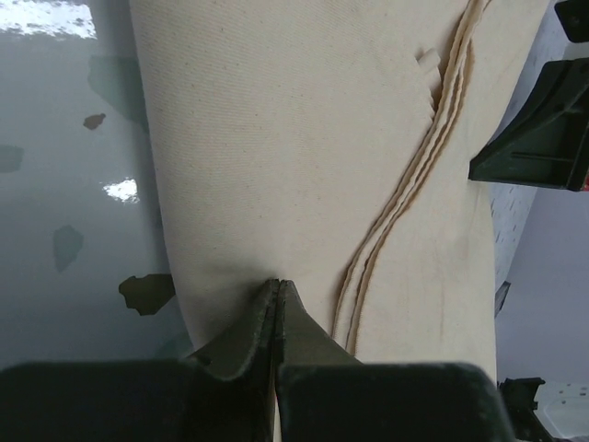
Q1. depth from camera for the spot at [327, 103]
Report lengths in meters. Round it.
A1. About 0.13 m

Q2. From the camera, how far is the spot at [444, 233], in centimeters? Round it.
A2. About 27 cm

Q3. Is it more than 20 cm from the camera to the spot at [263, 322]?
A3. No

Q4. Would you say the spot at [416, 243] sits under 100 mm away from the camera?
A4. No

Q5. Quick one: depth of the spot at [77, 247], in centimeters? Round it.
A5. About 9 cm

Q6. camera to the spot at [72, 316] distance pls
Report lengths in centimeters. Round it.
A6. About 10 cm

